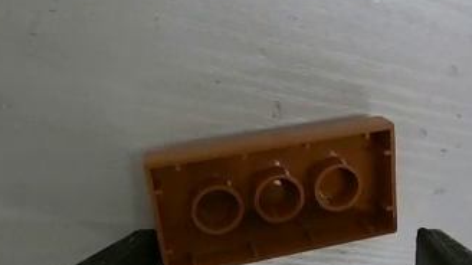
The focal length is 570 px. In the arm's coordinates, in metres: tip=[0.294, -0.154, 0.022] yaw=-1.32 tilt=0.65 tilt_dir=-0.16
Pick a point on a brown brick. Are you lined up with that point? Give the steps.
Brown brick: pixel (271, 196)
Going straight down, the gripper lands at: (284, 240)
Error right in the picture ≈ -0.002 m
Error up in the picture ≈ 0.012 m
Picture right, in the arm's axes = (cos(yaw), sin(yaw)) = (cos(-1.32), sin(-1.32)) = (0.248, -0.969)
Picture up, in the arm's axes = (-sin(yaw), cos(yaw)) = (0.969, 0.248)
Move = error right × picture right + error up × picture up = -0.002 × (0.248, -0.969) + 0.012 × (0.969, 0.248) = (0.011, 0.005) m
Target = tip + move = (0.294, -0.154) + (0.011, 0.005) = (0.305, -0.149) m
Length of the move = √(0.011² + 0.005²) = 0.012 m
Lined up (within 0.02 m)? 0.012 < 0.02, so yes
